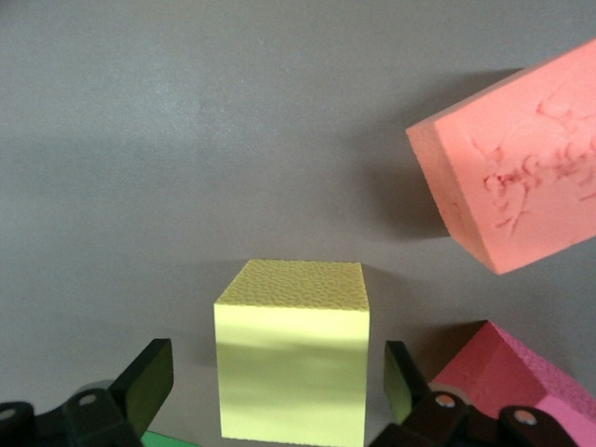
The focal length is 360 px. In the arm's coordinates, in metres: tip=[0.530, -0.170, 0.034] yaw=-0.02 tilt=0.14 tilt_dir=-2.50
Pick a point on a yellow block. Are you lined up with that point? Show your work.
Yellow block: pixel (291, 358)
Going straight down, the gripper lands at: (278, 363)
Offset right in the image ≈ 0.010 m
Offset up in the image ≈ 0.015 m
Image right, in the arm's axes = (cos(yaw), sin(yaw)) = (cos(-0.02), sin(-0.02)) = (1.000, -0.020)
Image up, in the arm's axes = (-sin(yaw), cos(yaw)) = (0.020, 1.000)
Move = offset right * image right + offset up * image up = 0.010 * (1.000, -0.020) + 0.015 * (0.020, 1.000) = (0.010, 0.015) m
Goal = tip + move = (0.530, -0.170) + (0.010, 0.015) = (0.540, -0.155) m
Distance to move = sqrt(0.010^2 + 0.015^2) = 0.018 m
Lined up (within 0.02 m)? 0.018 < 0.02, so yes
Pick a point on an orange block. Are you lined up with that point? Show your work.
Orange block: pixel (517, 182)
Going straight down, the gripper lands at: (278, 363)
Offset right in the image ≈ 0.087 m
Offset up in the image ≈ 0.082 m
Image right, in the arm's axes = (cos(yaw), sin(yaw)) = (cos(-0.02), sin(-0.02)) = (1.000, -0.020)
Image up, in the arm's axes = (-sin(yaw), cos(yaw)) = (0.020, 1.000)
Move = offset right * image right + offset up * image up = 0.087 * (1.000, -0.020) + 0.082 * (0.020, 1.000) = (0.089, 0.080) m
Goal = tip + move = (0.530, -0.170) + (0.089, 0.080) = (0.619, -0.090) m
Distance to move = sqrt(0.089^2 + 0.080^2) = 0.120 m
Lined up (within 0.02 m)? 0.120 >= 0.02, so no
